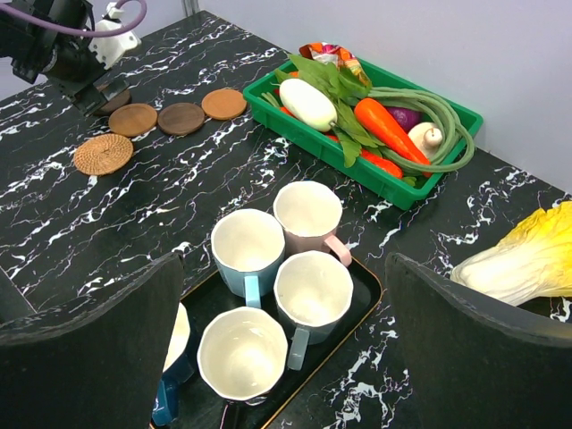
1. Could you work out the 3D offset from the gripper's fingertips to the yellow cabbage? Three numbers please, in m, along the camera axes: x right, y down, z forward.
[0.299, 0.042, 0.282]
